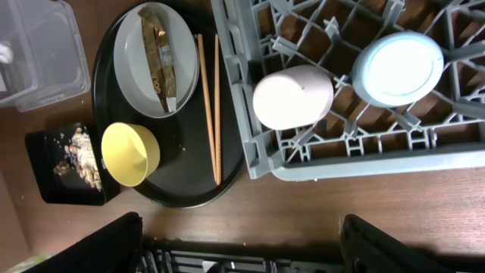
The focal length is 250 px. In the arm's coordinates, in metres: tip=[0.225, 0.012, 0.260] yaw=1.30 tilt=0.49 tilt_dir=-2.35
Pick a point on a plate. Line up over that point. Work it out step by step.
Plate: at (132, 69)
Going straight down, the gripper lands at: (325, 127)
Offset right in the picture ≈ -0.353 m
Offset up in the picture ≈ 0.086 m
Picture right, in the arm's axes = (cos(yaw), sin(yaw)) = (cos(1.30), sin(1.30)) = (0.267, 0.964)
Picture up, in the arm's axes = (-sin(yaw), cos(yaw)) = (-0.964, 0.267)
Move = offset right × picture right + offset up × picture up = -0.353 × (0.267, 0.964) + 0.086 × (-0.964, 0.267) = (-0.177, -0.317) m
Target = tip + move = (0.225, 0.012) + (-0.177, -0.317) = (0.048, -0.305) m
Length of the move = √((-0.177)² + (-0.317)²) = 0.363 m
Lined up before moving (within 0.02 m)? 0.363 ≥ 0.02, so no
